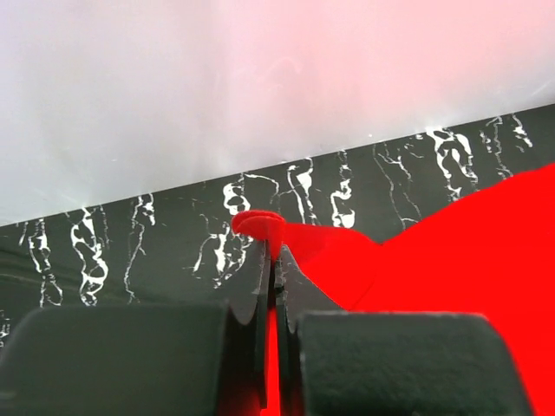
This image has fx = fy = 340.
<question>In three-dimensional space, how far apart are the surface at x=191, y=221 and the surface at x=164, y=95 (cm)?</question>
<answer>14.8</answer>
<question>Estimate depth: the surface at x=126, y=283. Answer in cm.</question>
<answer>33.1</answer>
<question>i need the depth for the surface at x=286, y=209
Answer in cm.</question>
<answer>34.8</answer>
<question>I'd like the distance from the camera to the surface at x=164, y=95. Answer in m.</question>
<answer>0.233</answer>
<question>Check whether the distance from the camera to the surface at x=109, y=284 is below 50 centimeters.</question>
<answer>Yep.</answer>
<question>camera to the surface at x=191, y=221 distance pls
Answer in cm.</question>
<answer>35.0</answer>
